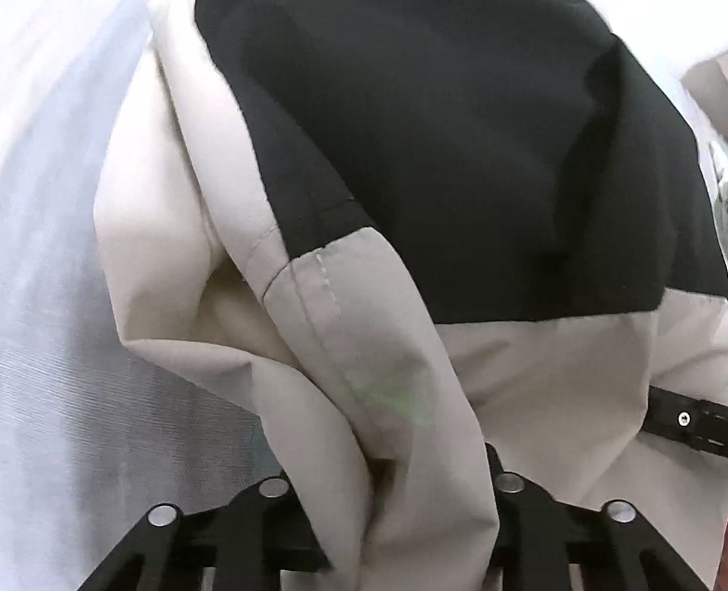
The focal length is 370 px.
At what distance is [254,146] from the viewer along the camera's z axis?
0.259ft

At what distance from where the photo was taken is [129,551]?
0.169 ft

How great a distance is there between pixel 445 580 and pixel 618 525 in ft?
0.13

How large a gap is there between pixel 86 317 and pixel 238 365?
0.280ft

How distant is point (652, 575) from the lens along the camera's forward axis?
0.128 feet

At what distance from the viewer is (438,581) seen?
59mm

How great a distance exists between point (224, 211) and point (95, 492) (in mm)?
115

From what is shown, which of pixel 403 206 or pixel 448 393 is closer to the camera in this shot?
pixel 448 393

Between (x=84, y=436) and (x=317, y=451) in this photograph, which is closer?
(x=317, y=451)

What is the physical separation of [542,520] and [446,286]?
0.07 metres

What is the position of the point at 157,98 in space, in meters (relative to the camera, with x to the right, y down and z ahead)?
(-0.058, -0.056, 0.082)

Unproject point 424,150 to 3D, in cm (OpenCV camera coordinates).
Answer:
(1.8, -4.4, 10.8)

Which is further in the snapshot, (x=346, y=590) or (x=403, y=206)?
(x=403, y=206)

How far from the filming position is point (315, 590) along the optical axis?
6.4cm

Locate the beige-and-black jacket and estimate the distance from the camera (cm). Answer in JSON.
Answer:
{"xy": [423, 184], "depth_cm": 10.7}

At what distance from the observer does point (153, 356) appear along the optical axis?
74 millimetres

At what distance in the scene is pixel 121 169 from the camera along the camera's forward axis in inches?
2.98

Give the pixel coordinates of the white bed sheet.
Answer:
(28, 325)

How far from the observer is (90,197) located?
118 millimetres
